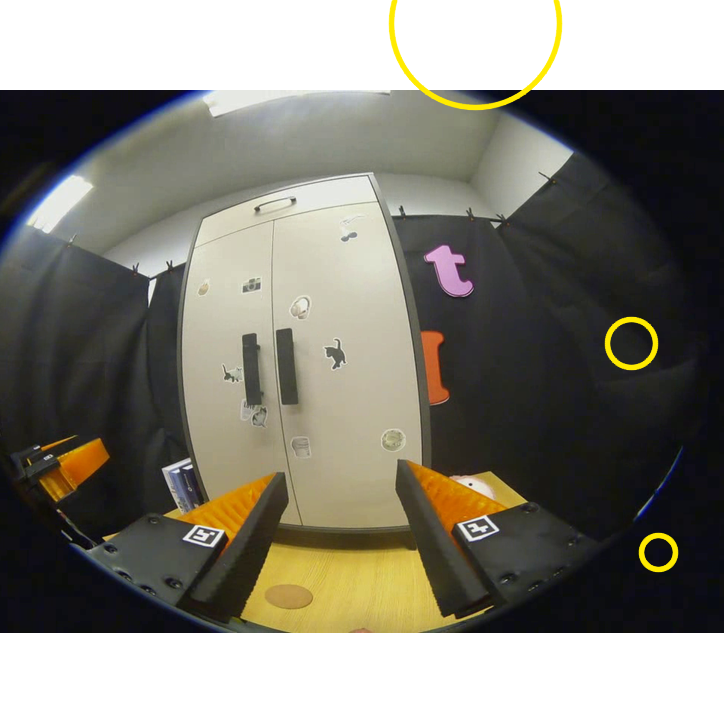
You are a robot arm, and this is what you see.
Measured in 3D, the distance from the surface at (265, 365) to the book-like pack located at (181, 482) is 44 cm.
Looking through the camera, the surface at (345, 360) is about 41 cm away.
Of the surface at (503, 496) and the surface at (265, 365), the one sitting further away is the surface at (503, 496).
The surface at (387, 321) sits 42 cm from the camera.
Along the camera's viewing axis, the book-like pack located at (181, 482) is 41 cm out.
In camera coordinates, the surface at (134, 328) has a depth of 72 cm.
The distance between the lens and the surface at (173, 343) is 84 cm.
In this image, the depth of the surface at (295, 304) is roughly 42 cm.
